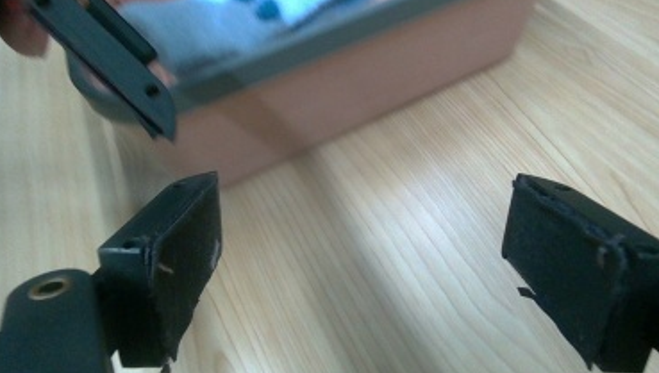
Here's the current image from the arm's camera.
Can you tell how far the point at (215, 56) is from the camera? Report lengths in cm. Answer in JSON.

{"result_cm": 18}

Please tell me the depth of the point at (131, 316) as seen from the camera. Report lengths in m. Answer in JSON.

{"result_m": 0.06}

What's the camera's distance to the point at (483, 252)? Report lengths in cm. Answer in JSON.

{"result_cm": 20}

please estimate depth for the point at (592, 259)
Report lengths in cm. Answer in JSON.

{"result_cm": 7}

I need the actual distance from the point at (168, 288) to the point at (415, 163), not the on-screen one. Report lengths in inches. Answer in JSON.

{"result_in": 7}

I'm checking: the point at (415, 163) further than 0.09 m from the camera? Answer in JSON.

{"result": true}

